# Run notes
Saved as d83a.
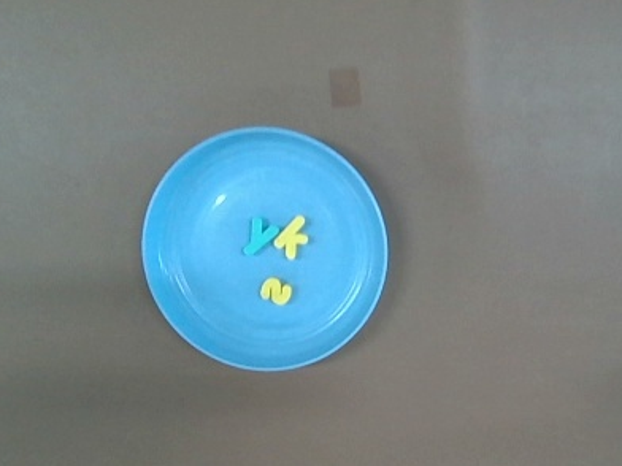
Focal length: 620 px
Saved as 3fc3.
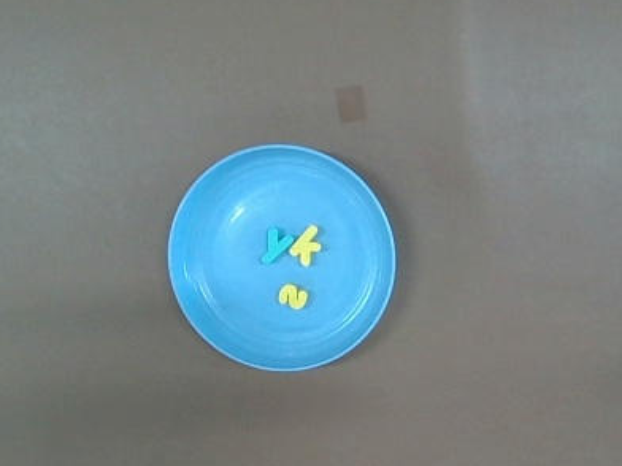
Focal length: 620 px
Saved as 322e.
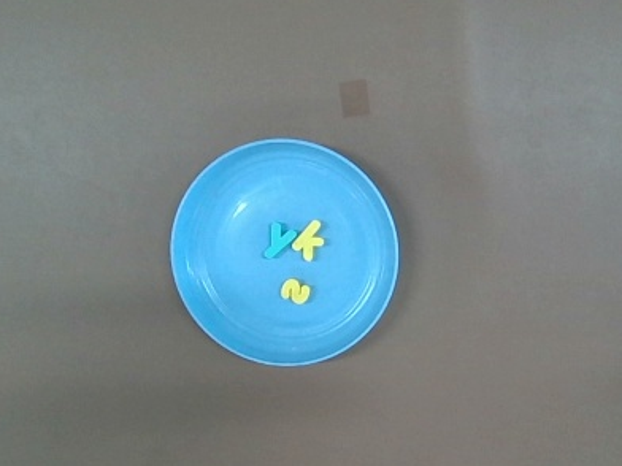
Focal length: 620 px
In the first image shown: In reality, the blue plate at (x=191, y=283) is 19.7 centimetres wide.
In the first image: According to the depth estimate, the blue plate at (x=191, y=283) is 51.4 centimetres from the camera.
